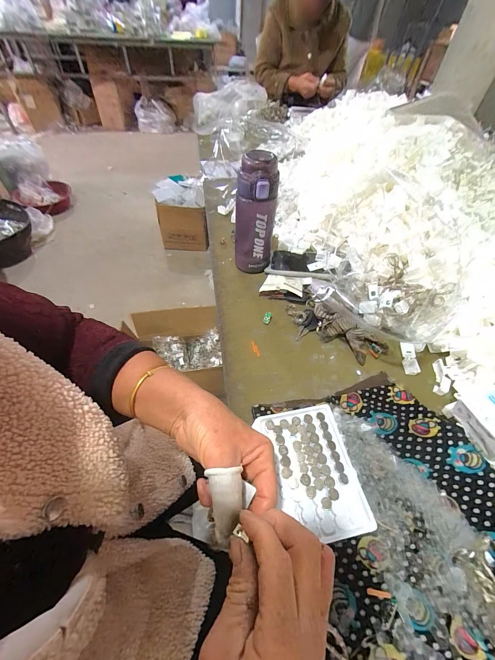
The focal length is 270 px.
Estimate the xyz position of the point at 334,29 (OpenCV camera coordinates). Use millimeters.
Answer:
(407, -1407, 1242)

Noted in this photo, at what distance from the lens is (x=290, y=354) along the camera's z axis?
0.435m

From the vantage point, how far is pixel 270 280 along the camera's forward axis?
1.673 feet

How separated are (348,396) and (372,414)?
36 mm

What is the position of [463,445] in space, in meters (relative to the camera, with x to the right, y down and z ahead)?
(0.252, 0.135, 0.310)

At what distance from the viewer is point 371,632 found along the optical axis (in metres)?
0.242

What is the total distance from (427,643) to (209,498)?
9.23 inches

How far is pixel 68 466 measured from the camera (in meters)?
0.223

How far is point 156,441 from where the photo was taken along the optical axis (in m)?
0.454

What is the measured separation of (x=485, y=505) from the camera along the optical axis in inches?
11.22

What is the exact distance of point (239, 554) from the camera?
180 millimetres

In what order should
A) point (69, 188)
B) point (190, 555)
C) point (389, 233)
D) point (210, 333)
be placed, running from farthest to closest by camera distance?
1. point (69, 188)
2. point (210, 333)
3. point (389, 233)
4. point (190, 555)

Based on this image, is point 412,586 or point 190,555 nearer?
point 412,586

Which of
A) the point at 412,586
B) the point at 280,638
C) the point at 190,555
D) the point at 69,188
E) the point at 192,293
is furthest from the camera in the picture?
the point at 69,188

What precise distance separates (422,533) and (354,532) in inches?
3.70

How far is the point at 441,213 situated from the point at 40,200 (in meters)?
2.336

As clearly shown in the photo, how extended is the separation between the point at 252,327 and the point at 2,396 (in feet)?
1.089

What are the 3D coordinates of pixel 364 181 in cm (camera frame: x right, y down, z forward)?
(23.2, -29.4, 52.6)

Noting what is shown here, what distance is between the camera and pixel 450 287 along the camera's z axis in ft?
1.349

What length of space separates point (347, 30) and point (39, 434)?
1.970 metres

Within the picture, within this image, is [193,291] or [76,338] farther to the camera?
[193,291]

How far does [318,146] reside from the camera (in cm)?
101.6

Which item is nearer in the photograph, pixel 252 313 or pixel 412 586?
pixel 412 586
